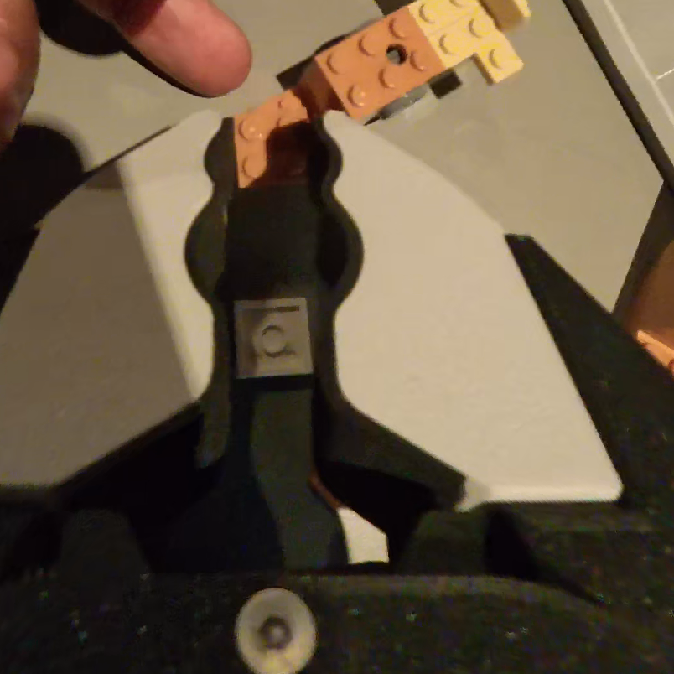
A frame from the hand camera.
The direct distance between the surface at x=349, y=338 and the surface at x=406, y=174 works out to 3.6 cm.
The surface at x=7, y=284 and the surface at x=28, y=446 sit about 2.5 cm from each other.
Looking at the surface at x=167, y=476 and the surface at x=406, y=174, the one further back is the surface at x=406, y=174.
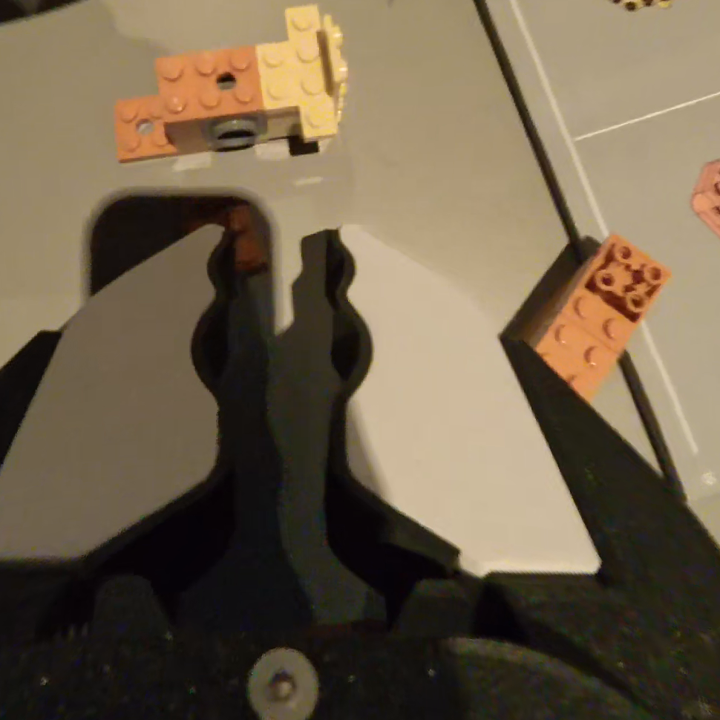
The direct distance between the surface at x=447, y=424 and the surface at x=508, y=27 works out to 12.3 cm.
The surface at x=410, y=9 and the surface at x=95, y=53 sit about 8.8 cm from each other.
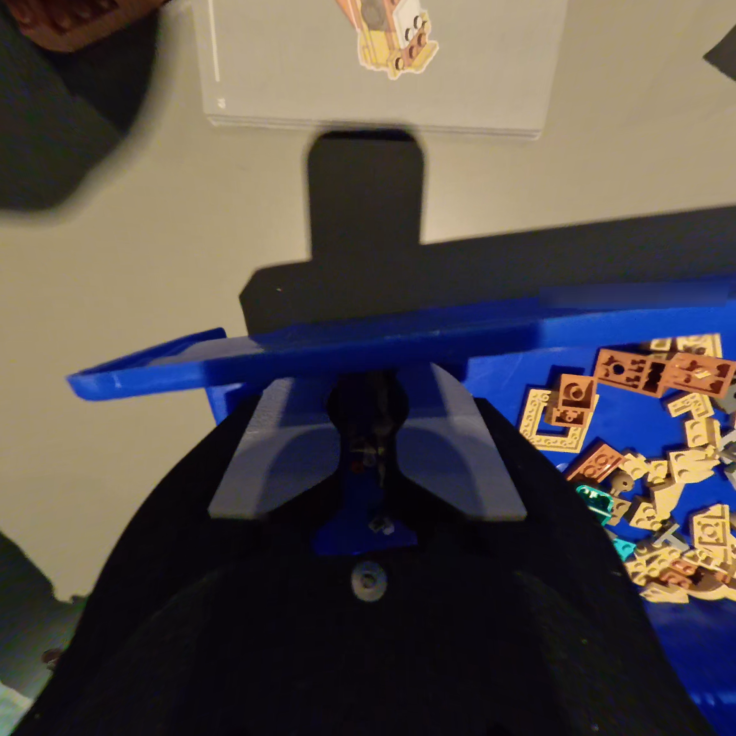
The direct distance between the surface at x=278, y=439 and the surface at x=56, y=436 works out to 17.8 cm.
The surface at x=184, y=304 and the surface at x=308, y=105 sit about 9.9 cm from each other.
